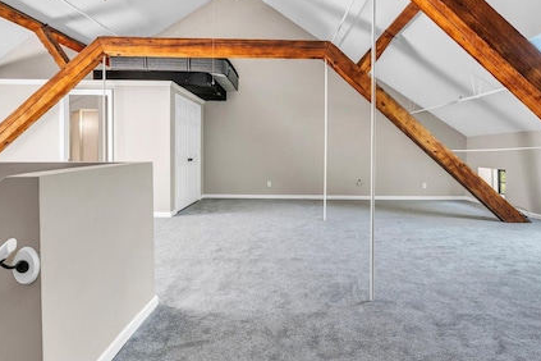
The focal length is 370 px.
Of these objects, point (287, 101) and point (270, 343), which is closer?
point (270, 343)

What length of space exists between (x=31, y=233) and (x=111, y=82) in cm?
522

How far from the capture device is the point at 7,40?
6347mm

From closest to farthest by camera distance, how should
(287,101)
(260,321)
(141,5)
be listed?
(260,321)
(141,5)
(287,101)

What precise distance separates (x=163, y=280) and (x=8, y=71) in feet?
20.2

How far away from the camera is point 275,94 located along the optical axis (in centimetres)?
790

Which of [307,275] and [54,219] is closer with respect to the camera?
[54,219]

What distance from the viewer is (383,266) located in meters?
3.35

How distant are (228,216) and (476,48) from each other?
4.37 meters

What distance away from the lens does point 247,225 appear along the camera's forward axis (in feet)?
17.0

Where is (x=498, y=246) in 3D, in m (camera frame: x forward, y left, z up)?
(4.03, -2.54, -0.73)

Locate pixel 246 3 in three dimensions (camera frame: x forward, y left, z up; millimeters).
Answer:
(7882, 524, 3902)

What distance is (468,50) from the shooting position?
2358 mm

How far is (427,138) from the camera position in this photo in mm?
5239

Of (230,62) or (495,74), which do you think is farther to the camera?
(230,62)

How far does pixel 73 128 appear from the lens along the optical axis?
8.80 metres

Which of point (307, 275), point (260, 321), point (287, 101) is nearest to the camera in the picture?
point (260, 321)

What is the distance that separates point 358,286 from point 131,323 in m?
1.65

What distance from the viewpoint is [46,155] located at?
643 centimetres

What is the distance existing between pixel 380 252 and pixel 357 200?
13.7ft

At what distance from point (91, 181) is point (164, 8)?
6433 mm

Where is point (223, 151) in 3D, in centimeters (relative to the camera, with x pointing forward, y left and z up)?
(804, 102, 65)

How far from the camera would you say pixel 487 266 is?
3.33 meters
